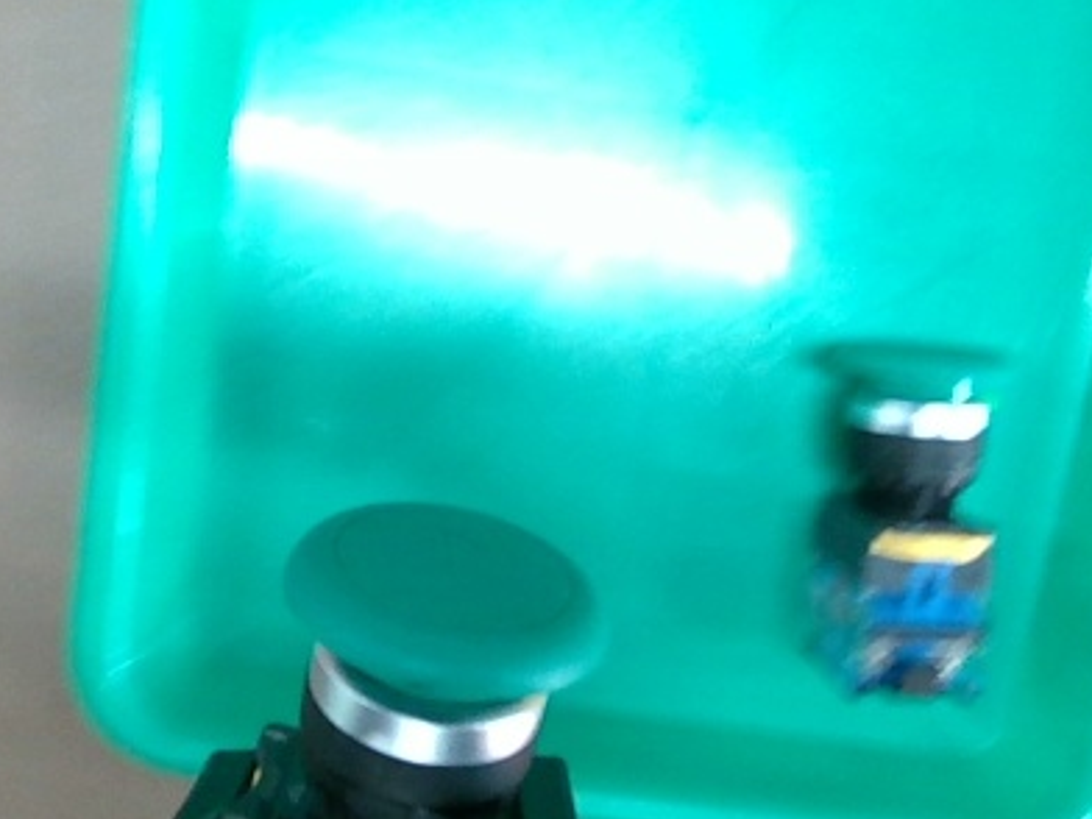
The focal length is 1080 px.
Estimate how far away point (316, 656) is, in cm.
13.6
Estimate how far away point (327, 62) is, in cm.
24.9
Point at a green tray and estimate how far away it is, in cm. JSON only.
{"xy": [578, 90], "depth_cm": 25.0}
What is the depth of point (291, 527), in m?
0.27
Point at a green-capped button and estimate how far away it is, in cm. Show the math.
Location: (447, 603)
Edge pixels: (291, 604), (594, 604)
Size in pixels = 594 − 291 = 303 px
True size ≈ 4.1 cm
Depth = focal length × true size / size in pixels = 1080 × 4.1 / 303 = 14.6 cm
